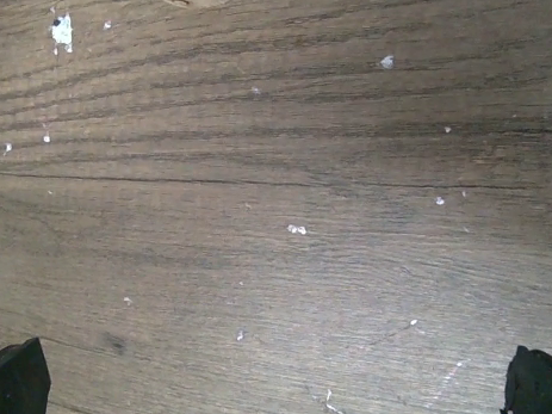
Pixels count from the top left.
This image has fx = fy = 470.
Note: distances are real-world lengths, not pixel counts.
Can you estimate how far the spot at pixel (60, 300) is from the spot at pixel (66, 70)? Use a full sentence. The real-world distance between the spot at pixel (66, 70) and the spot at pixel (60, 300) is approximately 0.130 m.
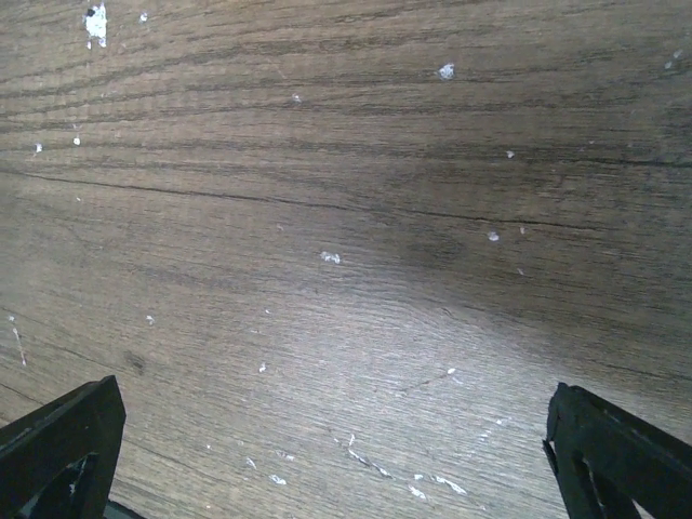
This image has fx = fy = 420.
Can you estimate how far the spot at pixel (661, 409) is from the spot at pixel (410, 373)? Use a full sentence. The real-world distance between the spot at pixel (410, 373) and the spot at pixel (661, 409) is approximately 0.078 m.
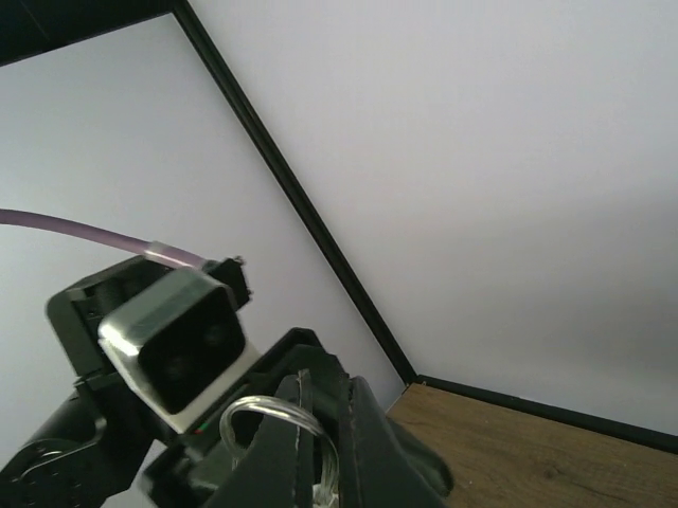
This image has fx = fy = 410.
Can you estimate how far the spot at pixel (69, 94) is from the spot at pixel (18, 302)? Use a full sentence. The real-world distance between the spot at pixel (18, 302) and the spot at pixel (69, 94) is approximately 0.352 m.
